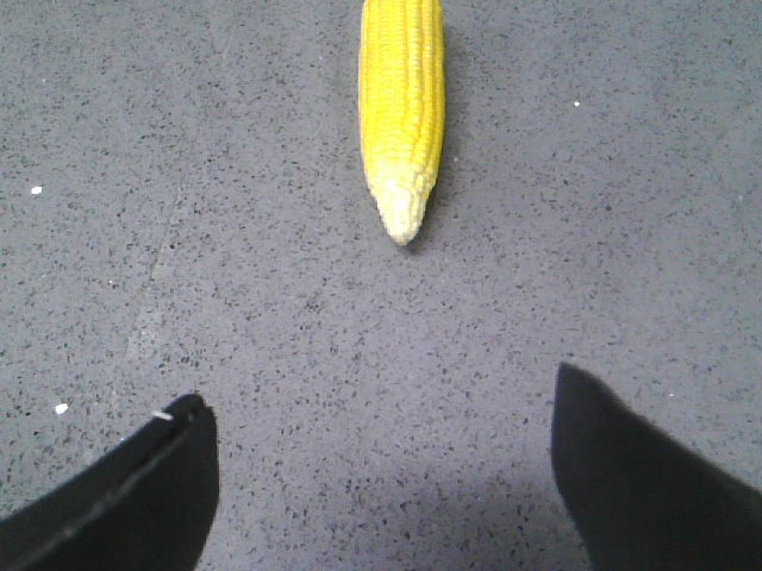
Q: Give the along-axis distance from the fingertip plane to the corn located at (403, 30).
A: 0.257 meters
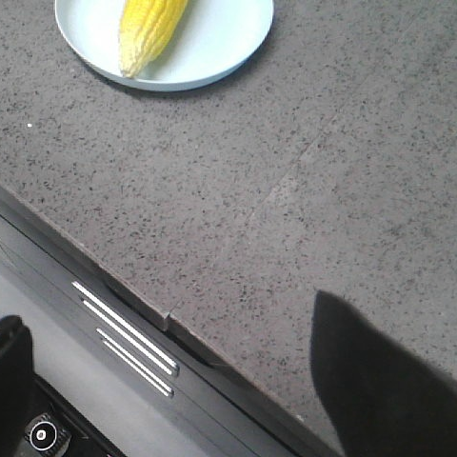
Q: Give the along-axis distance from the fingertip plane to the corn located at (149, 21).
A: 0.287 meters
